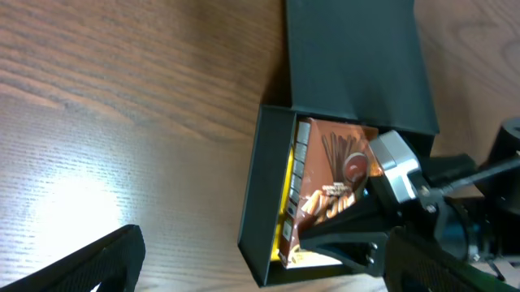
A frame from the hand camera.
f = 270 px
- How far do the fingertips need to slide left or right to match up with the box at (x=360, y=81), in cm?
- 10.3cm right
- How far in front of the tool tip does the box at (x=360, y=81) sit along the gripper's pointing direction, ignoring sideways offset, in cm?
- 20.8cm
